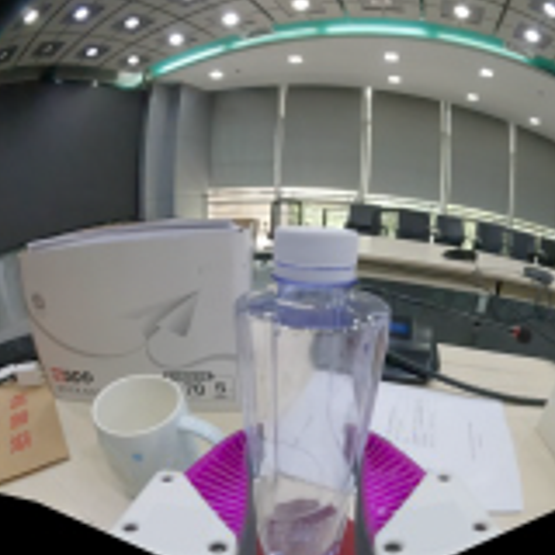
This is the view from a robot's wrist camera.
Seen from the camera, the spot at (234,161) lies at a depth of 4867 millimetres.
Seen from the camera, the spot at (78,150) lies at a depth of 2843 millimetres.
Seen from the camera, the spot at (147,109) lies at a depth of 3616 millimetres.
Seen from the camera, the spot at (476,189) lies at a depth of 4156 millimetres.
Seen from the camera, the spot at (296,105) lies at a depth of 4451 millimetres.
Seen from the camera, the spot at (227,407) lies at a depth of 344 millimetres.
